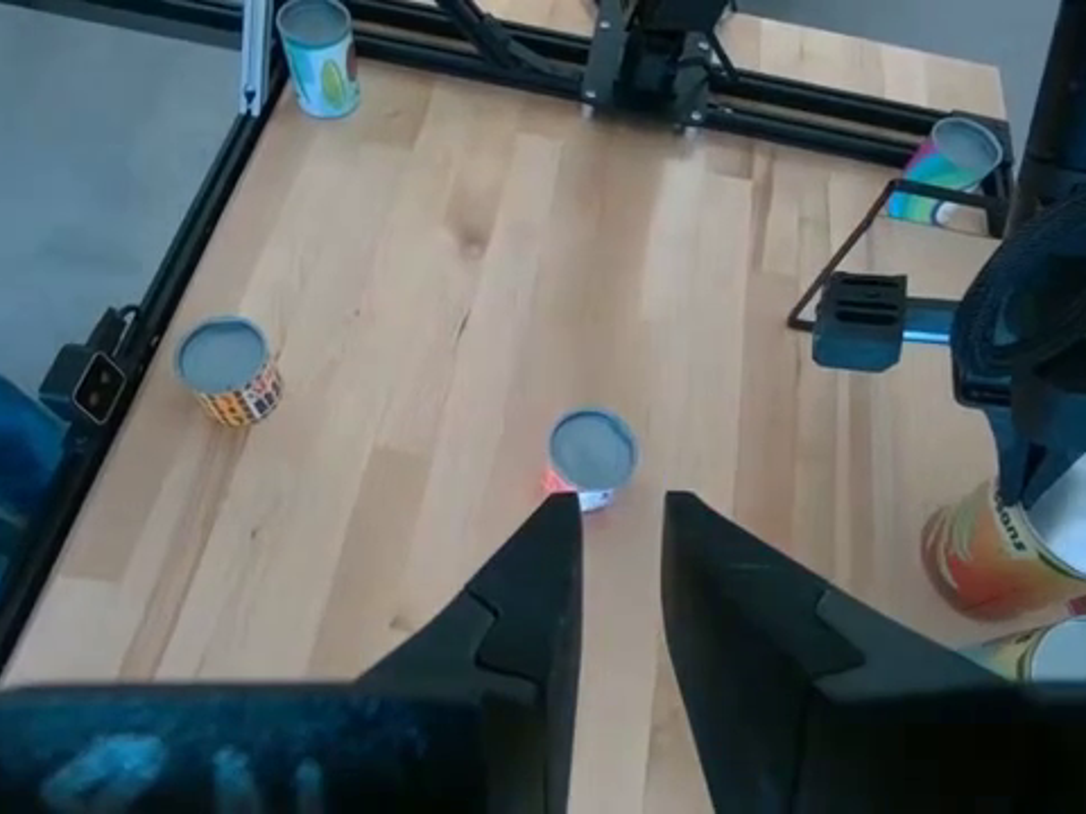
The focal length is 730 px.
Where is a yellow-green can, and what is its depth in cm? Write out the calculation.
Location: (317, 55)
Endpoints: (287, 62), (352, 55)
Size in the image = √((352 − 287)² + (62 − 55)²) = 65 px
Actual size ≈ 6.0 cm
Distance from the camera = focal length × actual size ÷ size in the image = 730 × 6.0 ÷ 65 = 67.4 cm
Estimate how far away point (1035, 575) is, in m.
0.331
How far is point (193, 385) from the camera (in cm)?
51.4
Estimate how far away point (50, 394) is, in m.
0.499
